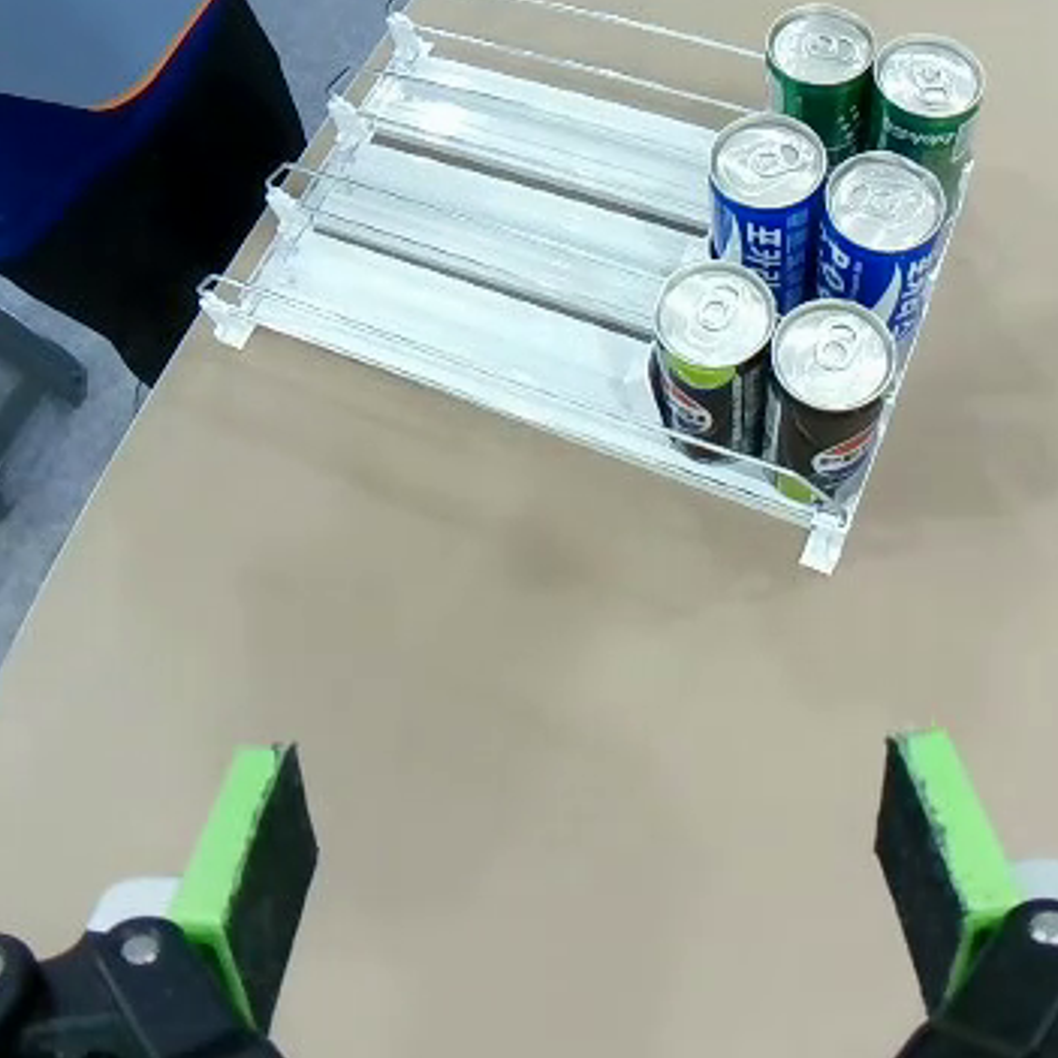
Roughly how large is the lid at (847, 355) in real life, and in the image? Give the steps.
Actual size ≈ 5.0 cm
Opposite edges: (773, 355), (893, 355)
Size in the image = 893 - 773 = 120 px
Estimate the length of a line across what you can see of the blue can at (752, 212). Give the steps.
Actual size ≈ 4.6 cm
Opposite edges: (712, 212), (818, 212)
Size in the image = 818 - 712 = 106 px
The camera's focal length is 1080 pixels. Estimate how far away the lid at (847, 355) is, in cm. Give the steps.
Distance = focal length × actual size / size in the image = 1080 × 5.0 / 120 = 45.0 cm
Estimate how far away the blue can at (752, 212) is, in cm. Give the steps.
Distance = focal length × actual size / size in the image = 1080 × 4.6 / 106 = 46.9 cm
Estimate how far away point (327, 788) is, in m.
0.509
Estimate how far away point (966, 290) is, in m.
0.577
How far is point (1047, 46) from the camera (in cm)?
63.9
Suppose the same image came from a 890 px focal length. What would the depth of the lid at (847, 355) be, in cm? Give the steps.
Distance = focal length × actual size / size in the image = 890 × 5.0 / 120 = 37.1 cm
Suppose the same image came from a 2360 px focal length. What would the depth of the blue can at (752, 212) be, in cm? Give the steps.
Distance = focal length × actual size / size in the image = 2360 × 4.6 / 106 = 102.4 cm
